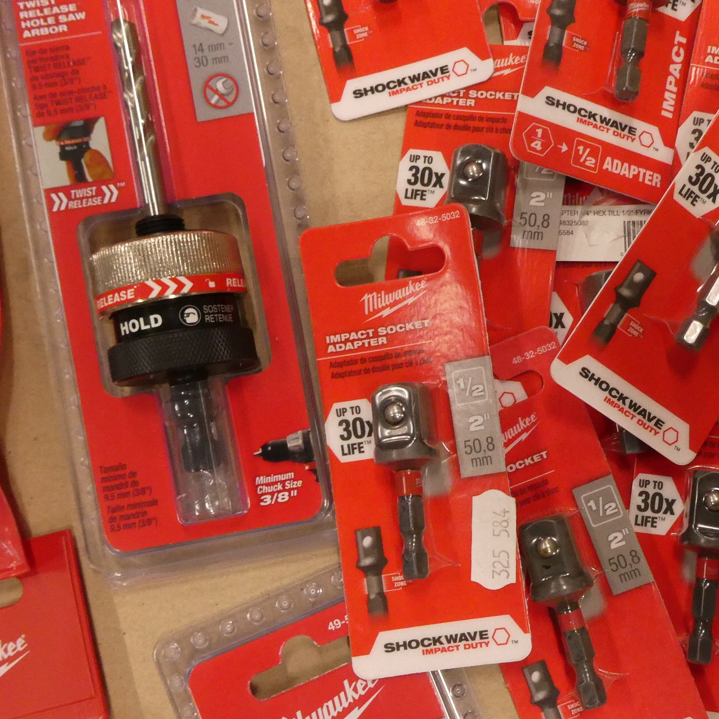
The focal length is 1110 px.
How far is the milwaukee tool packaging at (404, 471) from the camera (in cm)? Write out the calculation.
Endpoints: (390, 215), (447, 668)
Physical span: about 11.8 cm
Span in the image = sqrt((447 - 390)^2 + (668 - 215)^2) = 457 px
Distance from the camera = focal length * physical span / span in the image = 1110 * 11.8 / 457 = 28.7 cm
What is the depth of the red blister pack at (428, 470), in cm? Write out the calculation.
Endpoints: (386, 217), (443, 667)
Physical span: about 11.8 cm
Span in the image = sqrt((443 - 386)^2 + (667 - 217)^2) = 454 px
Distance from the camera = focal length * physical span / span in the image = 1110 * 11.8 / 454 = 28.9 cm
